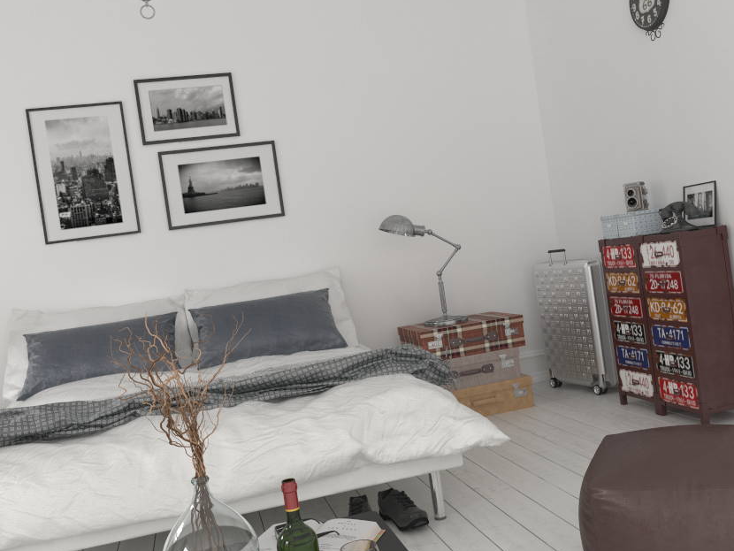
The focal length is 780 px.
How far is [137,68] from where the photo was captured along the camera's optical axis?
486cm

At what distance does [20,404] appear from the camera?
394 centimetres

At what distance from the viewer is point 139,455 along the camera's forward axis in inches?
105

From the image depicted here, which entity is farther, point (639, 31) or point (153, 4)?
point (153, 4)

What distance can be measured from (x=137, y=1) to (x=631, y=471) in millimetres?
4173

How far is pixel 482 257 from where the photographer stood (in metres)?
5.35

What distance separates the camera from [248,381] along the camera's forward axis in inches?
124

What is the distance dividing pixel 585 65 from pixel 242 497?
135 inches

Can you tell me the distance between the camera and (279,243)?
5043 millimetres

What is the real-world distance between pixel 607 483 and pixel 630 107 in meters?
2.92

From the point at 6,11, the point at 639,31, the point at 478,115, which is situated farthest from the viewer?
the point at 478,115

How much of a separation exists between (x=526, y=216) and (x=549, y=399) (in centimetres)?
133

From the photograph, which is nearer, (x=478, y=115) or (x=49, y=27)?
(x=49, y=27)

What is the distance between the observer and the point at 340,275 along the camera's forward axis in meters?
5.13

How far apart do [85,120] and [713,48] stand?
3532 mm

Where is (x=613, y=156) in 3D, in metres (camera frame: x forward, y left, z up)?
(4.60, -1.46, 0.71)

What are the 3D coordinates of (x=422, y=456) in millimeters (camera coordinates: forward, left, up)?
(2737, -193, -632)

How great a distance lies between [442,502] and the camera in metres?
2.97

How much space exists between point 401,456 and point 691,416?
6.27 ft

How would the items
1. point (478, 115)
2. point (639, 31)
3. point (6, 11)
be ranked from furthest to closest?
1. point (478, 115)
2. point (6, 11)
3. point (639, 31)

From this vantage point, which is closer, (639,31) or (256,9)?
(639,31)

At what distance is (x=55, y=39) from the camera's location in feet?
15.6

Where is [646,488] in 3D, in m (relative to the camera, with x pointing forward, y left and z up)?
(1.93, -0.69, -0.53)
